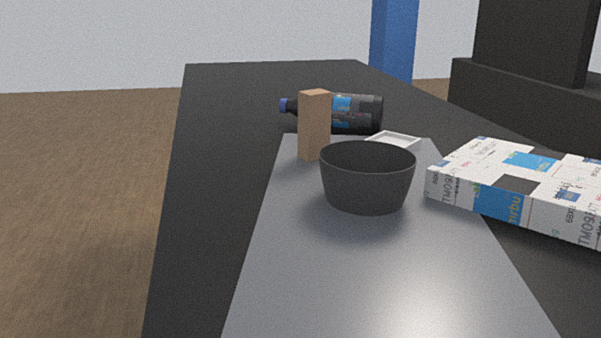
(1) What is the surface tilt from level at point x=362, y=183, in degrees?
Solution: 82°.
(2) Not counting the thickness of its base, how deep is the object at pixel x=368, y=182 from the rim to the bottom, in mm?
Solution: 54 millimetres.
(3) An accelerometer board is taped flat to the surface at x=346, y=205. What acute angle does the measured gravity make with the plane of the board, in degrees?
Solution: 14°.
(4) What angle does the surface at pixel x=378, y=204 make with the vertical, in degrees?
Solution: 13°.
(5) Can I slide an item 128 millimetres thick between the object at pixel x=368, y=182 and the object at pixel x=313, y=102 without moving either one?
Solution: Nope.
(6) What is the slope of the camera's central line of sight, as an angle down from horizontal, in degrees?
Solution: 22°.
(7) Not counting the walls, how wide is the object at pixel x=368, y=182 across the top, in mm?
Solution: 120 millimetres.
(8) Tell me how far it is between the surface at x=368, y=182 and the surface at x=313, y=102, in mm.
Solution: 202 millimetres.
